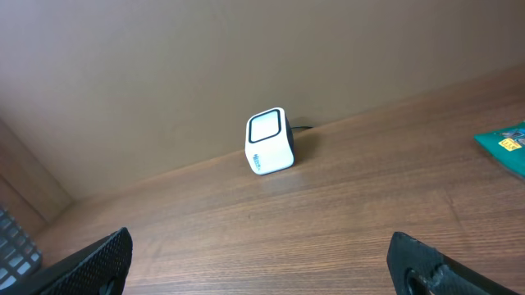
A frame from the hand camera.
- the green packet ahead of fingertips along the gripper's pointing direction: 22.6 centimetres
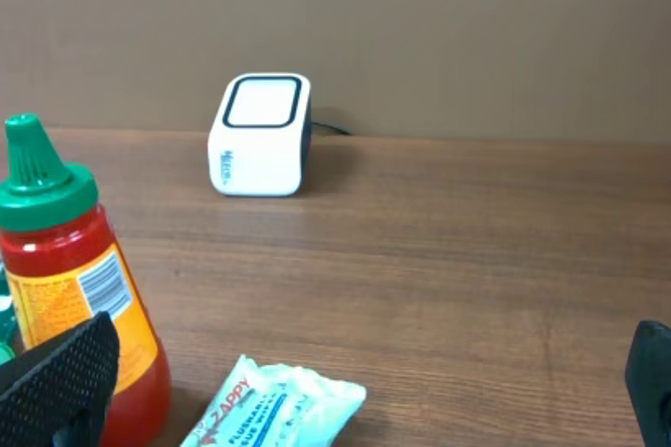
- the round green lid near 45,195 ahead of fingertips along the gripper's pointing direction: 11.9 centimetres
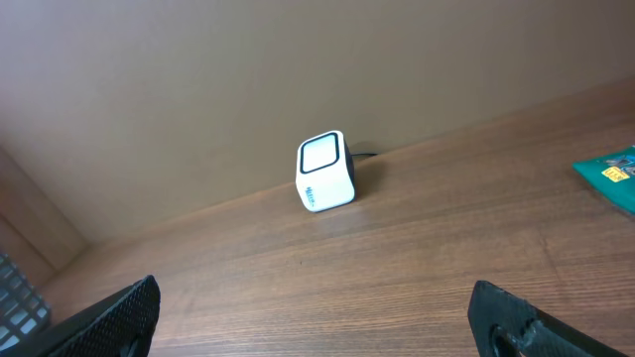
- the green packet ahead of fingertips along the gripper's pointing direction: 22.5 centimetres
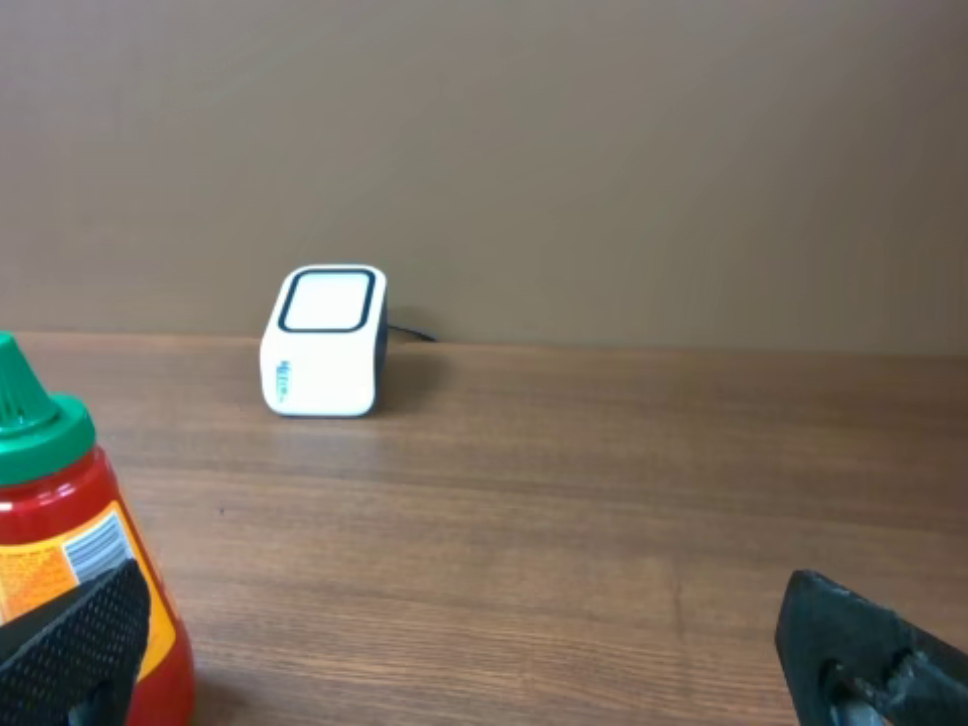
- the round green lid ahead of fingertips along the gripper's pointing direction: 10.4 centimetres
